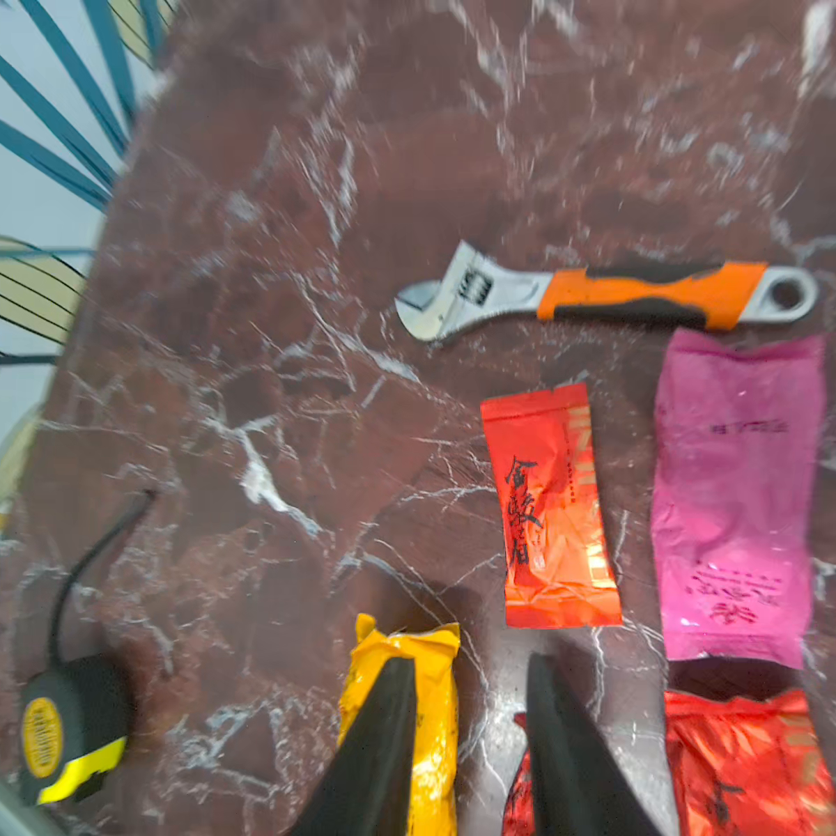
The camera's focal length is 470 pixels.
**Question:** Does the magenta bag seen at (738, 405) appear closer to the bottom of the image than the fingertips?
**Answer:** Nope.

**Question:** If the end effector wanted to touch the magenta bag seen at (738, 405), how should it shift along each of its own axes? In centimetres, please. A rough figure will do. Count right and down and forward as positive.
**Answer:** 10, -1, 10

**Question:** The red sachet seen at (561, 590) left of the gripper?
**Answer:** Nope.

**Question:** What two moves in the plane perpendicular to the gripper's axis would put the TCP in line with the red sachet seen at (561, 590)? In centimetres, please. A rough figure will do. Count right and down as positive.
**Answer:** 4, 8

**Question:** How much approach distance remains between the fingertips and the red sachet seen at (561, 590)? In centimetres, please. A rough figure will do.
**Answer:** 10

